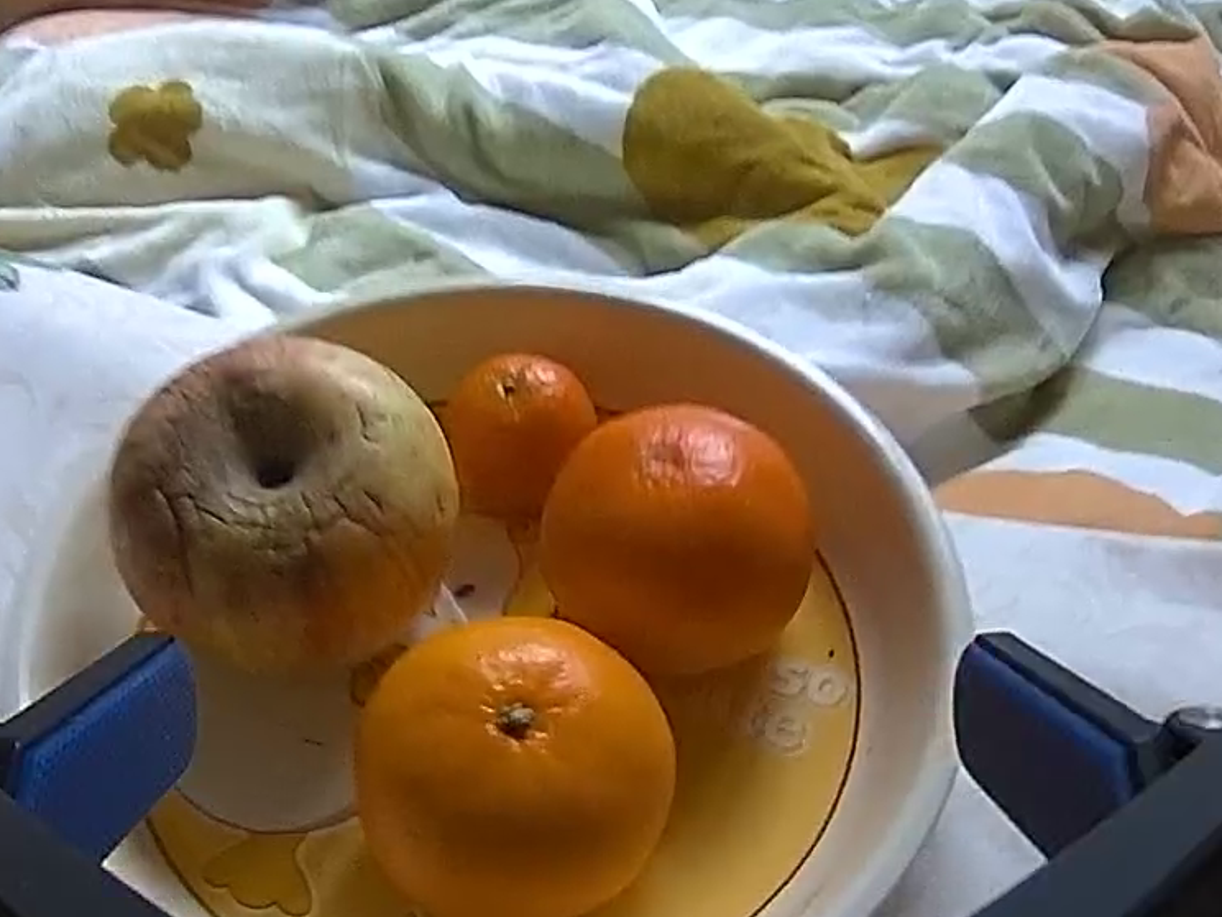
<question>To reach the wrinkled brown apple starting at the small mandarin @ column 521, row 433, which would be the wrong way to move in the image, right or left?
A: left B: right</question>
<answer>B</answer>
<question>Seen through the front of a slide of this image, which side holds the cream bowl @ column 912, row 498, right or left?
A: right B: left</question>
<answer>A</answer>
